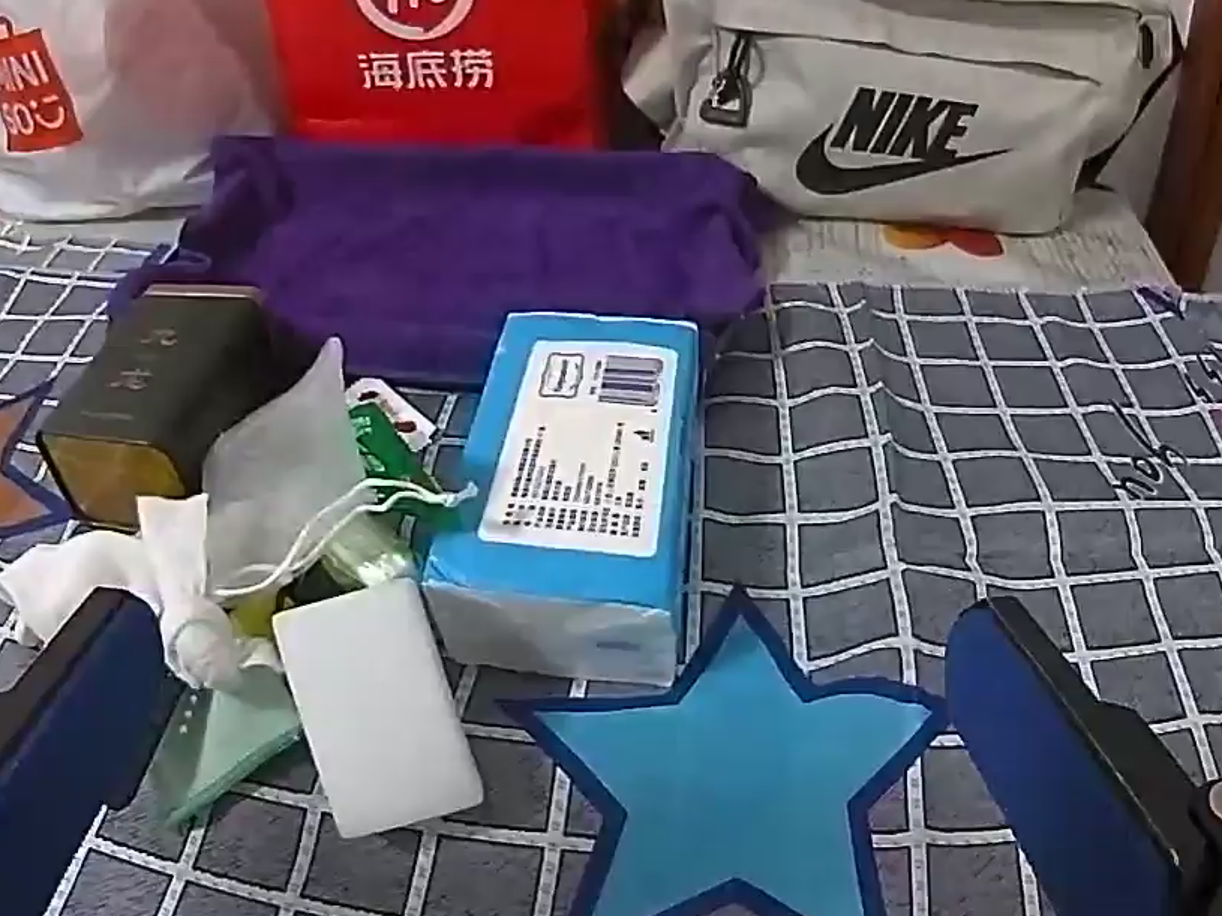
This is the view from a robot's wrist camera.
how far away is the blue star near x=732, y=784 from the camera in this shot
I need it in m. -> Approximately 0.293 m
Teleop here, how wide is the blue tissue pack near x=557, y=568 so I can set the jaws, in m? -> Approximately 0.079 m
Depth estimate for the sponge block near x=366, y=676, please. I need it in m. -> Approximately 0.285 m
